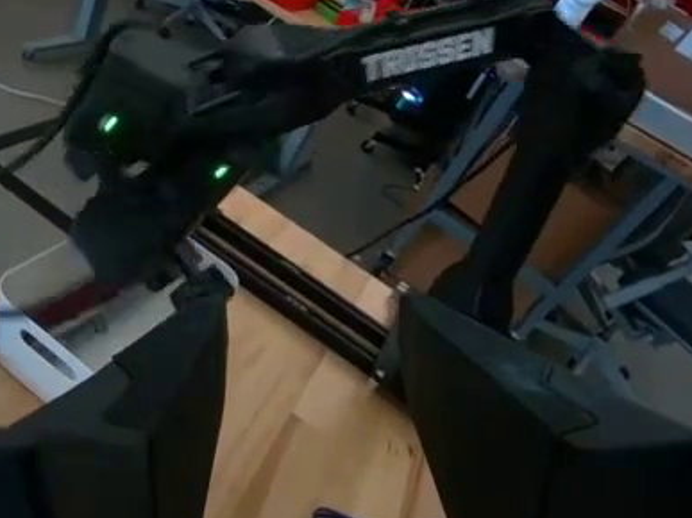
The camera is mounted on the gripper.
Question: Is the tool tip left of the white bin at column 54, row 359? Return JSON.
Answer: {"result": false}

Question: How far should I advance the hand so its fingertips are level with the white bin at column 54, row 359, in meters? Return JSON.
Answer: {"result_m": 0.284}

